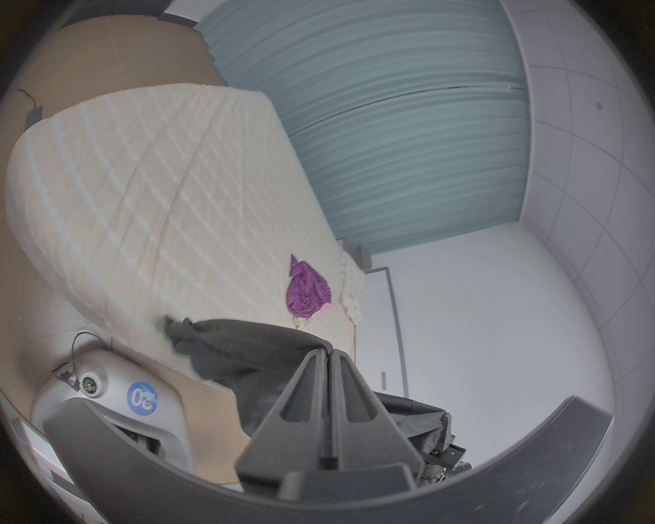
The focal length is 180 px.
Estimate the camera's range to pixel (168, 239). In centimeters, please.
32.8 centimeters
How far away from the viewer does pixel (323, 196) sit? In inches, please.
72.9 inches
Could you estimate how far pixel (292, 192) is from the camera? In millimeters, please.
1065 millimeters
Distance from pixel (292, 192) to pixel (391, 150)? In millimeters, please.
1094 millimeters
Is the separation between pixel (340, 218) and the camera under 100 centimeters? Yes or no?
no
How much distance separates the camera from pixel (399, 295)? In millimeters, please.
1759 millimeters
